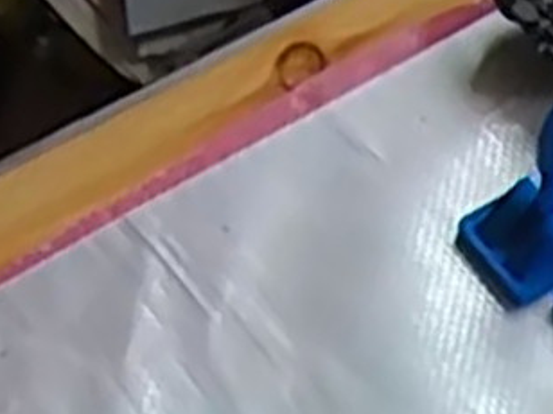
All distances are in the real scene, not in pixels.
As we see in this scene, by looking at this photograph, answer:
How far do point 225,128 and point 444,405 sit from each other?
4.99 inches

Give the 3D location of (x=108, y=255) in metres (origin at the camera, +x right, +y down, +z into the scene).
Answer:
(-0.051, 0.015, 0.435)

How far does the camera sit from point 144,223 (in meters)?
0.441

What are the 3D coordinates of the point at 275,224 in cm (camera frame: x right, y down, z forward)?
(0.0, 0.5, 43.6)

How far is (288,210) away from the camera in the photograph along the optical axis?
0.437 meters

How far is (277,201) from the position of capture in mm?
440

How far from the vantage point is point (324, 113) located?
0.456 meters

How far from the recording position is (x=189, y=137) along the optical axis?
0.463 metres

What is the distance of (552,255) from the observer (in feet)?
1.331

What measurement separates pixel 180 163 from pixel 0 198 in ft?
0.189

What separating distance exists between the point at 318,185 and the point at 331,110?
0.030m

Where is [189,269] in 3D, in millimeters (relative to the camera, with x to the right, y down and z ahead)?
(-26, 19, 428)

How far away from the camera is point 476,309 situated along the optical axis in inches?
16.03

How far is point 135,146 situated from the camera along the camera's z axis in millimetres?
461

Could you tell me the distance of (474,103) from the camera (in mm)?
455
